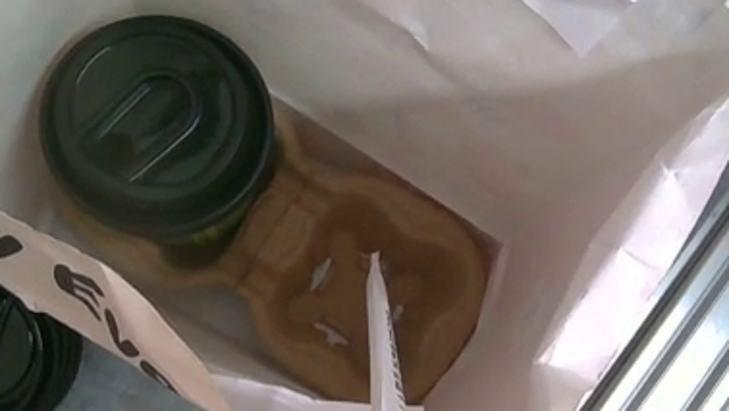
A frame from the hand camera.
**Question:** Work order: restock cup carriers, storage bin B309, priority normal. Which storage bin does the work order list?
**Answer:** B309

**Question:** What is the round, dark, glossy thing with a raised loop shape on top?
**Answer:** A cup lid

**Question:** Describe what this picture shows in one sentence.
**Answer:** A paper bag seen from above holds a brown cup carrier with a dark-lidded cup in one end and an empty, torn spot in the other, with part of another dark lid at the left edge.

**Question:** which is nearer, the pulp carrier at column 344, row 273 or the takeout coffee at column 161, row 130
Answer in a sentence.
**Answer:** The closer one is the takeout coffee.

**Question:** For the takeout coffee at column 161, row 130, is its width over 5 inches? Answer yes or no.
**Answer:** No.

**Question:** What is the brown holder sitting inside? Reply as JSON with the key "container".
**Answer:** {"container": "paper bag"}

